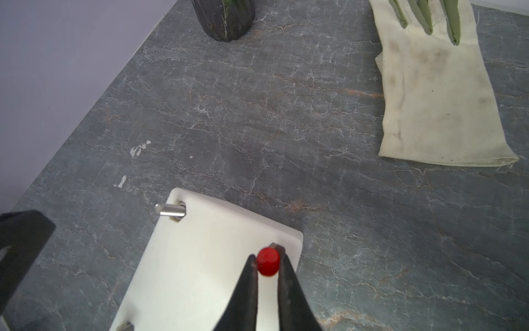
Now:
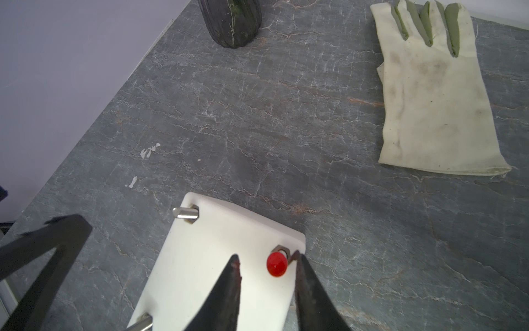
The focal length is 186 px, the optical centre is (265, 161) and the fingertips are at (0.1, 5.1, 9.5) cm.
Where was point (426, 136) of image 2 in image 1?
[428, 126]
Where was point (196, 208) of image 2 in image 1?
[183, 205]
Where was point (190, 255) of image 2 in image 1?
[176, 256]
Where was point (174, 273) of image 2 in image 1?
[158, 277]
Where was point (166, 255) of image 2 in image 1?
[149, 256]
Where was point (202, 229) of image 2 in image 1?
[190, 228]
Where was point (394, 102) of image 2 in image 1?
[394, 92]
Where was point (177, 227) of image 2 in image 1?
[162, 226]
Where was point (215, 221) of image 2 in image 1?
[204, 218]
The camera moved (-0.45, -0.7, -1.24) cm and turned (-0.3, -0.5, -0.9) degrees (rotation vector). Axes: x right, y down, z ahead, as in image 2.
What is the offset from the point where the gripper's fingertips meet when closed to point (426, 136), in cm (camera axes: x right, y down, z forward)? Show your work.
Match in image 1: (428, 126)
Lens distortion: small
With the camera's turn undone = (428, 126) rotated by (0.3, 0.5, 0.9) degrees = (432, 127)
Disparity in y = 127 - 136 = -9 px, too small to triangulate
Estimated depth ≈ 22.7 cm
Right of the camera ≈ 19.7 cm
Down from the camera ≈ -2.8 cm
From the fingertips = (right, down, depth) - fingertips = (19.7, -2.8, 22.7) - (0.1, 5.1, 9.5) = (19.6, -7.9, 13.2) cm
Is that point where the fingertips would close? no
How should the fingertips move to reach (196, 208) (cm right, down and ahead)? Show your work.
Match in image 1: (183, 205)
Lens distortion: small
With the camera's turn undone = (183, 205) rotated by (0.3, 0.5, 0.9) degrees = (184, 203)
Disparity in x = 184 - 196 = -12 px
Pixels from centre = 184 - 265 = -81 px
Depth = (focal length * move right - pixels from centre * move ahead) / disparity = (186 * (-0.45) - (-81) * (-1.24)) / (-12) = (-83.7 - 100.44) / (-12) = -184.14 / (-12) = 15.3 cm
Right of the camera ≈ -5.7 cm
Down from the camera ≈ 3.7 cm
From the fingertips = (right, down, depth) - fingertips = (-5.7, 3.7, 15.3) - (0.1, 5.1, 9.5) = (-5.8, -1.4, 5.8) cm
Is that point where the fingertips would close? no
